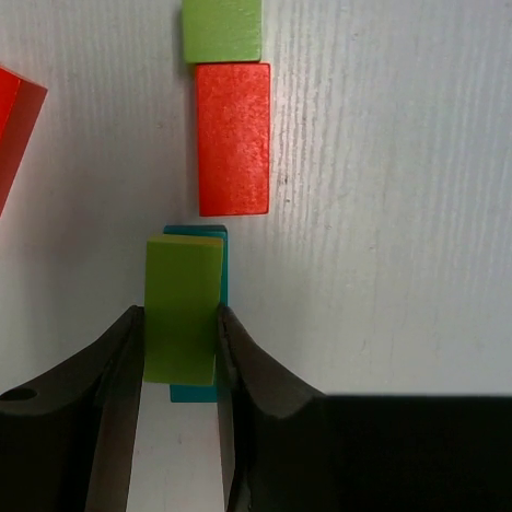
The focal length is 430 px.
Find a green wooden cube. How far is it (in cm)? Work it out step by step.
Pixel: (222, 30)
Edges: (184, 31), (260, 31)
Size in pixels = 260 - 184 = 76 px
Actual size ~ 2.4 cm
Depth = focal length * actual size / size in pixels = 430 * 2.4 / 76 = 13.6 cm
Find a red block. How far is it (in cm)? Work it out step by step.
Pixel: (232, 90)
Edges: (233, 64), (233, 214)
Size in pixels = 214 - 64 = 150 px
Actual size ~ 4.9 cm
Depth = focal length * actual size / size in pixels = 430 * 4.9 / 150 = 14.0 cm
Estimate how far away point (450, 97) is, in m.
0.16
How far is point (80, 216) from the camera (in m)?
0.18
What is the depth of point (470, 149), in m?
0.17
